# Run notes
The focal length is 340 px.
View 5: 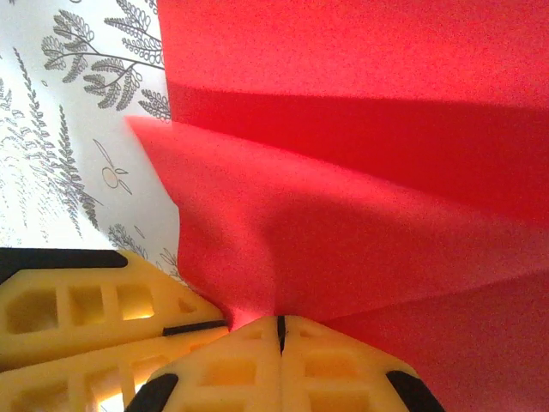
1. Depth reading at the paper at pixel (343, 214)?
Roughly 7.0 centimeters
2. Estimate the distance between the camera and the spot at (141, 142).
Roughly 9.9 centimeters
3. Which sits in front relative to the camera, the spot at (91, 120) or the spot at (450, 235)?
The spot at (450, 235)
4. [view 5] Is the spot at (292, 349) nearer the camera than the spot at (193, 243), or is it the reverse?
The spot at (292, 349)
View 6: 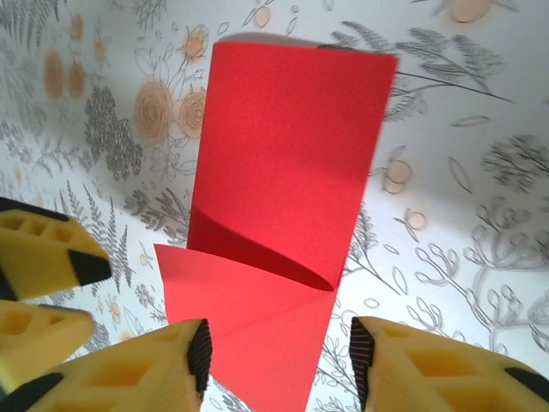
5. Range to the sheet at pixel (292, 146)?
Roughly 15.7 centimeters
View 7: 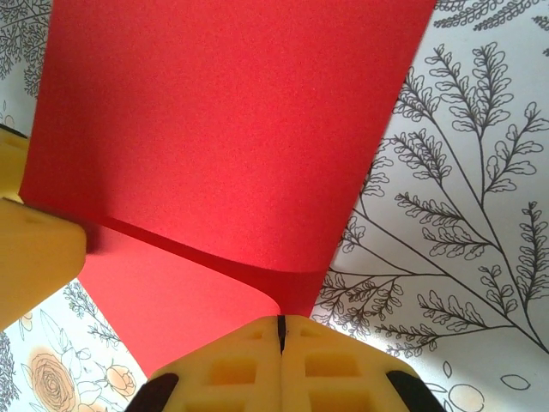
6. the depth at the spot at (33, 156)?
Roughly 11.5 centimeters
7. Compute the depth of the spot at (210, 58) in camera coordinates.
Roughly 10.2 centimeters
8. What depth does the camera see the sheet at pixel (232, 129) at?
Roughly 10.4 centimeters
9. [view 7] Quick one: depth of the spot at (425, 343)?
Roughly 9.8 centimeters
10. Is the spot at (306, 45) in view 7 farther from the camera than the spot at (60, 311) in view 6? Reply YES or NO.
NO
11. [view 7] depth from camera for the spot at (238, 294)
Roughly 11.3 centimeters
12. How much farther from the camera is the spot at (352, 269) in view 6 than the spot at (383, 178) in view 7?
5.2 centimeters
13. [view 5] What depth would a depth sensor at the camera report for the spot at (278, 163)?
Roughly 7.4 centimeters
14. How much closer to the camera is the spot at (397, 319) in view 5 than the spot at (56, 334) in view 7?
10.1 centimeters
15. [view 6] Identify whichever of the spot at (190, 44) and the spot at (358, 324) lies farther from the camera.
The spot at (190, 44)
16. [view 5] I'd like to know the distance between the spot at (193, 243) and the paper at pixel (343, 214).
Roughly 5.2 centimeters
